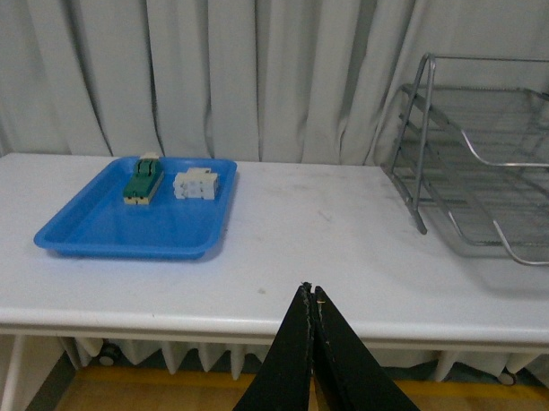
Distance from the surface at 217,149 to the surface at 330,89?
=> approx. 0.278 m
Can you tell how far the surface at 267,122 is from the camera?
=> approx. 0.765 m
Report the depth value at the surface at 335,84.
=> approx. 0.710 m
